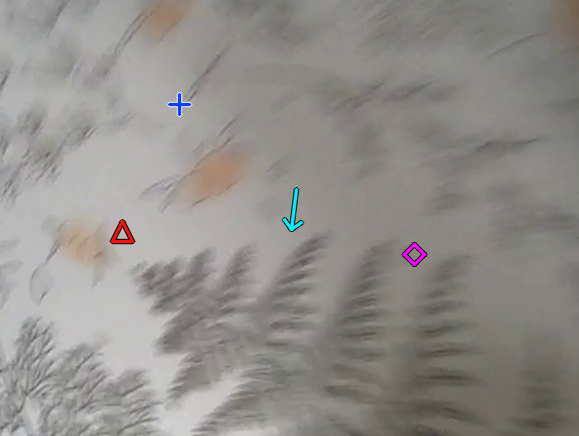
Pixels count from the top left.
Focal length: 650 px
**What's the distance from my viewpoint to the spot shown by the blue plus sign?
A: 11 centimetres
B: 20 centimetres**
B

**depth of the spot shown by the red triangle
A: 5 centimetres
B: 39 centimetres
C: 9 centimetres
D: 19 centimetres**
D

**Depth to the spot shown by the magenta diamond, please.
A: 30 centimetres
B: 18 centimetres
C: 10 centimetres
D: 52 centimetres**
B

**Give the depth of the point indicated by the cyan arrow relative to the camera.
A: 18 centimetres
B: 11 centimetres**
A

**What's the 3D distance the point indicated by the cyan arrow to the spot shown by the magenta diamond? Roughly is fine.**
3 centimetres

